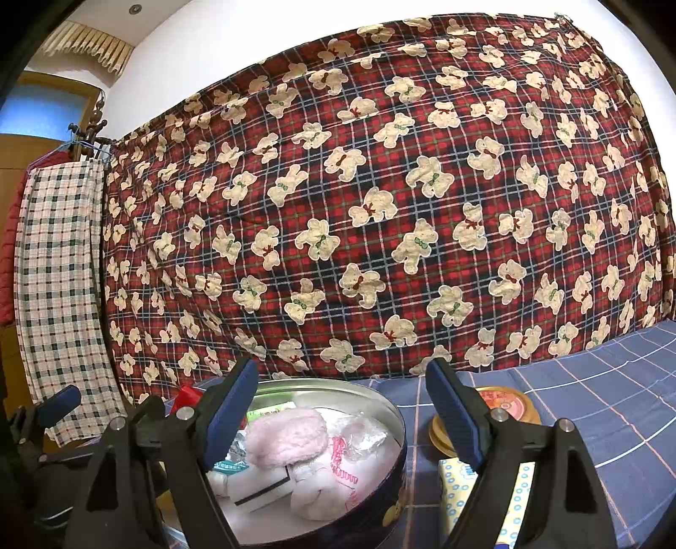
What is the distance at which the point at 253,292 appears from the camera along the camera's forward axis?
1.521ft

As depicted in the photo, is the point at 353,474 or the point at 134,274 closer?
the point at 353,474

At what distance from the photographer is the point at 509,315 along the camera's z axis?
1.220 feet

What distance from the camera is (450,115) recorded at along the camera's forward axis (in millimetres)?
345

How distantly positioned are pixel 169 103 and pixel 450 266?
86.9cm

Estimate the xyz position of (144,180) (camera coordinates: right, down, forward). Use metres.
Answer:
(-0.548, -0.310, 0.521)

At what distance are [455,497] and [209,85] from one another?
32.23 inches

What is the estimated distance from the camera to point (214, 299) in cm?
48.5

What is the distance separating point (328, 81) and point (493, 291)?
1.614 ft

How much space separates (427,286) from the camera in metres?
0.393

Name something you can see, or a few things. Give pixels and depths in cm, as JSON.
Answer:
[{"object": "crowded tin", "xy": [395, 416], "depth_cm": 22.4}]

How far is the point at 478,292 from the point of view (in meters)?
0.377

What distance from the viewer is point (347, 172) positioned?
1.286ft

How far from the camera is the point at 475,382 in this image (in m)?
0.351

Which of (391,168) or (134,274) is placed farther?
(134,274)

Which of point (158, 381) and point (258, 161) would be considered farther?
point (158, 381)

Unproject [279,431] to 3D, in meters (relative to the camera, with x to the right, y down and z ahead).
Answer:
(-0.050, 0.114, 0.184)

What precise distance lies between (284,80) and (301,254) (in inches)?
16.46
